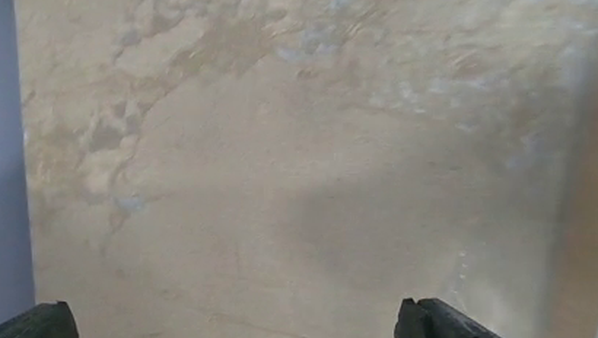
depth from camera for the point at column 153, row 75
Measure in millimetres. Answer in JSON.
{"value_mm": 244}
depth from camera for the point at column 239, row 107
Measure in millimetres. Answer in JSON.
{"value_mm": 225}
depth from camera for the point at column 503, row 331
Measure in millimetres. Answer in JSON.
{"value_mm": 183}
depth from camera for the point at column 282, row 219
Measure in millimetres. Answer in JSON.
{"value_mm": 218}
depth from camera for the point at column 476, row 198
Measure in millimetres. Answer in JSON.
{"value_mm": 185}
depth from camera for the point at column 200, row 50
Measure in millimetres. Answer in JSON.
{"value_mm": 233}
